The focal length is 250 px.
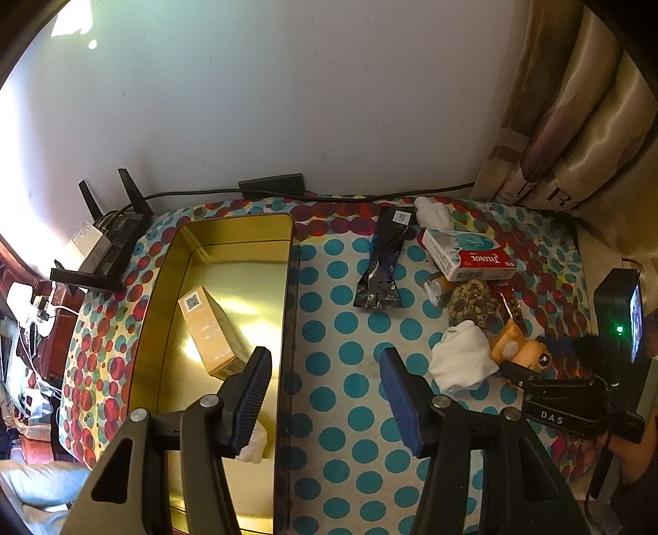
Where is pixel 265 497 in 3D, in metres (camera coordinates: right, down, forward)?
(-0.055, 0.198, 0.167)

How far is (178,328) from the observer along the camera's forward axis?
0.26 meters

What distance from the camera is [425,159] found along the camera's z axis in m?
0.31

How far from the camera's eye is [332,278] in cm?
28.5

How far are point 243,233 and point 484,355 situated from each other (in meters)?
0.29

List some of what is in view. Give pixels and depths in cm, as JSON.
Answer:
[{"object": "tan carton", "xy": [211, 329], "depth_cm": 20.1}, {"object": "router", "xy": [114, 240], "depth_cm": 29.9}, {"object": "dark pouch", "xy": [385, 262], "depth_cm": 26.3}, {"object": "gold tin box", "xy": [264, 224], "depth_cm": 28.1}]

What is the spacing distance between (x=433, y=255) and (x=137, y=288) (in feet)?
1.30

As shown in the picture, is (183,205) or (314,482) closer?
(314,482)

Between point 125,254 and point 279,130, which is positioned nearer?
point 279,130

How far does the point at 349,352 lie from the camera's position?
24.1cm

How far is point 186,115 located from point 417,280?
365mm

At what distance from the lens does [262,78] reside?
8.44 inches

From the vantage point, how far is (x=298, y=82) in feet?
0.73

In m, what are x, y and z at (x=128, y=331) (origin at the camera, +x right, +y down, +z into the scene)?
(-0.265, 0.064, 0.261)

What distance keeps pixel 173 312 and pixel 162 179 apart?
23.2 cm

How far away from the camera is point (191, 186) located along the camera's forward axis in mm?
347

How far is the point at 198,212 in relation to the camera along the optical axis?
353 millimetres

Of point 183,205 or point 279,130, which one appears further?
point 183,205
